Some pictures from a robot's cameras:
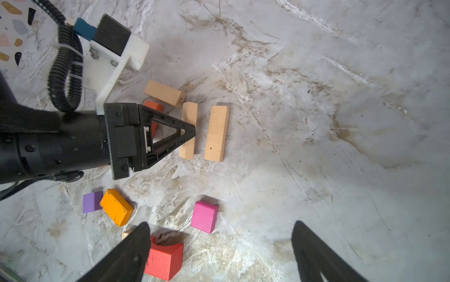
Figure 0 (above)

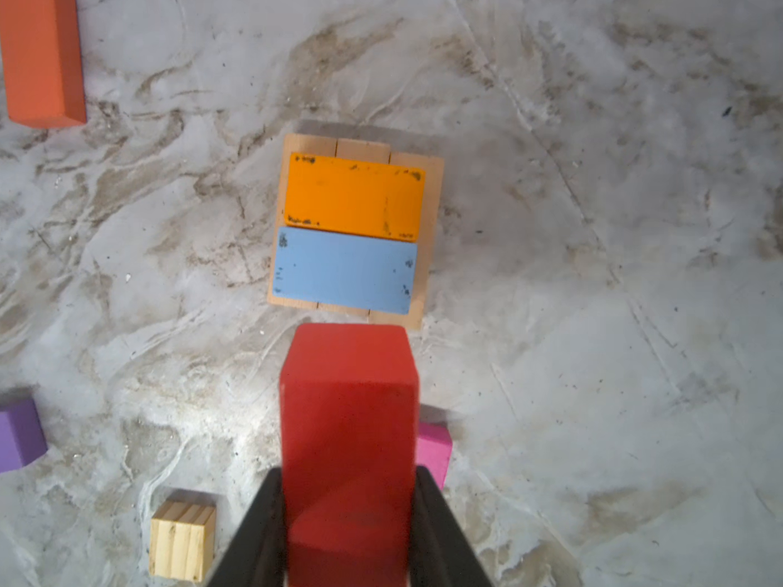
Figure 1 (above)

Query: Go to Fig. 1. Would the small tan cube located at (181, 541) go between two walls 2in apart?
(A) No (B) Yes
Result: B
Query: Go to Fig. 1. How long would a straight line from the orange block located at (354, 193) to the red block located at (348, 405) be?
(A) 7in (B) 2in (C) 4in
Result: C
